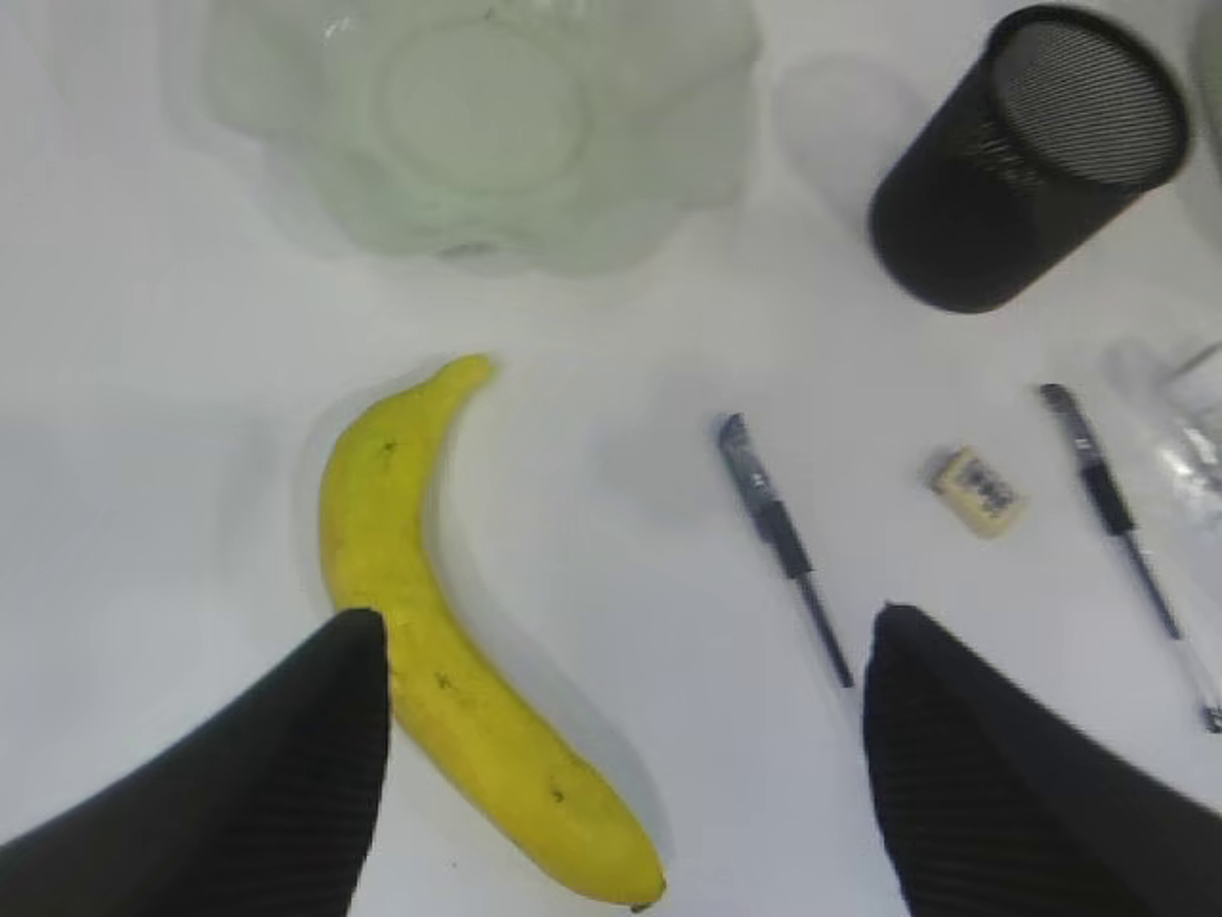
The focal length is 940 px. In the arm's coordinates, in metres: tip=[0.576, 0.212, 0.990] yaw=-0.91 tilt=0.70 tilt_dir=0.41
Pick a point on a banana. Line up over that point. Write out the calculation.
Banana: at (468, 688)
Where the gripper would land: (500, 714)
Offset right in the picture ≈ -0.010 m
Offset up in the picture ≈ 0.008 m
Picture right, in the arm's axes = (cos(yaw), sin(yaw)) = (cos(-0.91), sin(-0.91)) = (0.614, -0.790)
Picture up, in the arm's axes = (-sin(yaw), cos(yaw)) = (0.790, 0.614)
Move = offset right × picture right + offset up × picture up = -0.010 × (0.614, -0.790) + 0.008 × (0.790, 0.614) = (0.000, 0.013) m
Goal = tip + move = (0.576, 0.212) + (0.000, 0.013) = (0.576, 0.225) m
Length of the move = √(0.000² + 0.013²) = 0.013 m
Lined up to begin with (within 0.02 m)? 0.013 < 0.02, so yes
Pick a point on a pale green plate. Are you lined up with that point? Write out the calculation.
Pale green plate: at (476, 125)
Where the gripper would land: (500, 714)
Offset right in the picture ≈ -0.015 m
Offset up in the picture ≈ 0.243 m
Picture right, in the arm's axes = (cos(yaw), sin(yaw)) = (cos(-0.91), sin(-0.91)) = (0.614, -0.790)
Picture up, in the arm's axes = (-sin(yaw), cos(yaw)) = (0.790, 0.614)
Move = offset right × picture right + offset up × picture up = -0.015 × (0.614, -0.790) + 0.243 × (0.790, 0.614) = (0.183, 0.161) m
Goal = tip + move = (0.576, 0.212) + (0.183, 0.161) = (0.759, 0.373) m
Length of the move = √(0.183² + 0.161²) = 0.244 m
Lined up (within 0.02 m)? 0.244 ≥ 0.02, so no
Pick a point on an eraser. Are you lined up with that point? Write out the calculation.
Eraser: at (978, 493)
Where the gripper would land: (500, 714)
Offset right in the picture ≈ 0.194 m
Offset up in the picture ≈ 0.088 m
Picture right, in the arm's axes = (cos(yaw), sin(yaw)) = (cos(-0.91), sin(-0.91)) = (0.614, -0.790)
Picture up, in the arm's axes = (-sin(yaw), cos(yaw)) = (0.790, 0.614)
Move = offset right × picture right + offset up × picture up = 0.194 × (0.614, -0.790) + 0.088 × (0.790, 0.614) = (0.189, -0.099) m
Goal = tip + move = (0.576, 0.212) + (0.189, -0.099) = (0.765, 0.113) m
Length of the move = √(0.189² + (-0.099)²) = 0.213 m
Lined up (within 0.02 m)? 0.213 ≥ 0.02, so no
